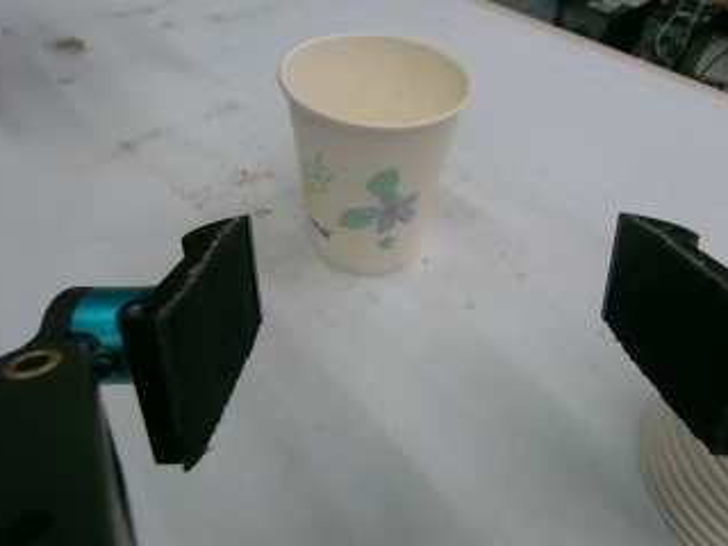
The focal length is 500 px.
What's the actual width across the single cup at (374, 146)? 6 cm
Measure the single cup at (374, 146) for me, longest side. 9 cm
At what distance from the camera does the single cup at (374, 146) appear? 17 cm
